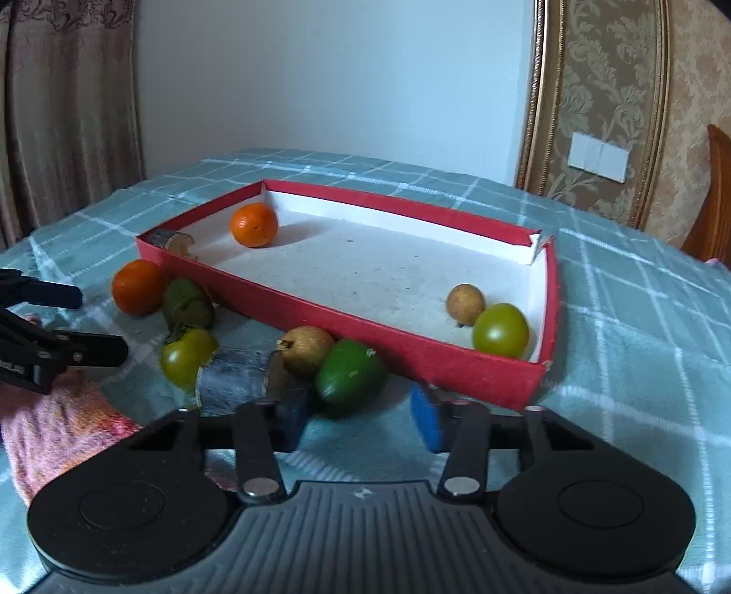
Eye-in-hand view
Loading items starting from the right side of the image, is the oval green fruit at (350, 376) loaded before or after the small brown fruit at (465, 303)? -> after
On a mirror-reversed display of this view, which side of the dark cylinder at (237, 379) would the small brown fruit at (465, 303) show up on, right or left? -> left
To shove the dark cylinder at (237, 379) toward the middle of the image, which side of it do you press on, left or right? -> left
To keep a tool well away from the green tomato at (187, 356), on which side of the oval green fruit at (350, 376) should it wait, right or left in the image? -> right
